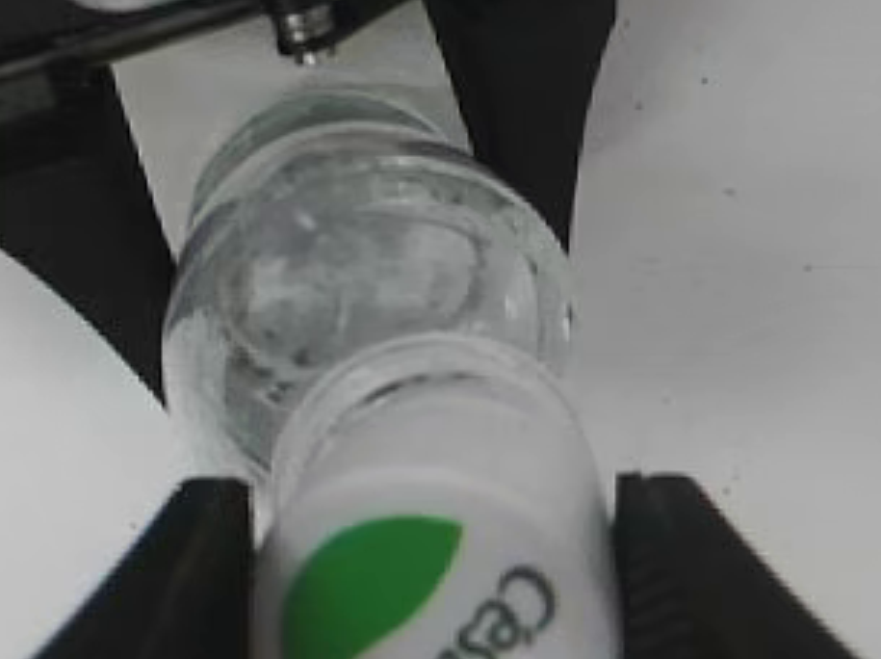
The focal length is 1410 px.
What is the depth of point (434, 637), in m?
0.11
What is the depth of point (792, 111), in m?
0.31
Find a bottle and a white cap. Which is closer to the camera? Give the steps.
Bottle: at (371, 310), depth: about 17.2 cm
White cap: at (434, 614), depth: about 11.0 cm
Comparison: 11.0 < 17.2
Closer: white cap
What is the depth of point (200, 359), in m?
0.18
